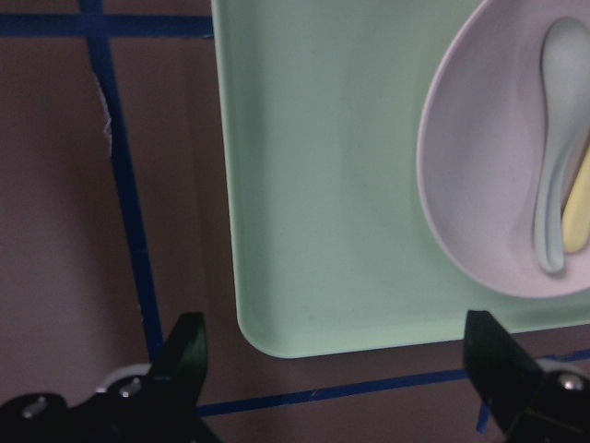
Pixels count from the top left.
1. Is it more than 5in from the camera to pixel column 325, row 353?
Yes.
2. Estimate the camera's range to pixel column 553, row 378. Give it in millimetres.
Approx. 102mm.
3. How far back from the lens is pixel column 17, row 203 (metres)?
Approx. 0.219m.
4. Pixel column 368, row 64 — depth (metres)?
Approx. 0.229m.
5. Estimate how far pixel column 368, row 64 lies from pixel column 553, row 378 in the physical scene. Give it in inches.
Approx. 6.9in.
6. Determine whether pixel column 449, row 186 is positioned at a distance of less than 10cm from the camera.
No.
